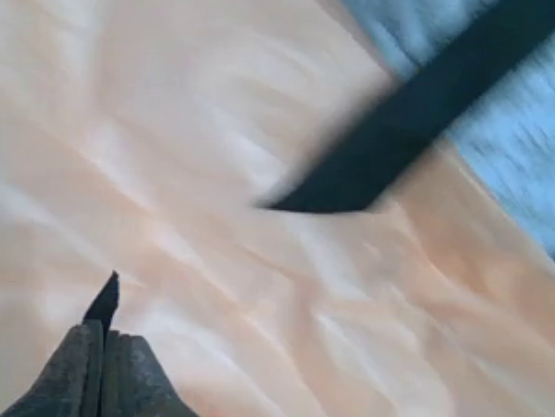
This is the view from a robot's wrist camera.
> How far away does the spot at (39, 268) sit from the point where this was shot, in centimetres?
22.9 centimetres
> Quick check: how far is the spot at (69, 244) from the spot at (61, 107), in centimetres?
4.3 centimetres
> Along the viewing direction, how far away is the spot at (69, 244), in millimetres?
229 millimetres
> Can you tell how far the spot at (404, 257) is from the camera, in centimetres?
26.5 centimetres
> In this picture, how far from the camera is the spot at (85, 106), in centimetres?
24.2 centimetres
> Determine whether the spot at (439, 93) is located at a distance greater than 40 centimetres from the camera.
No
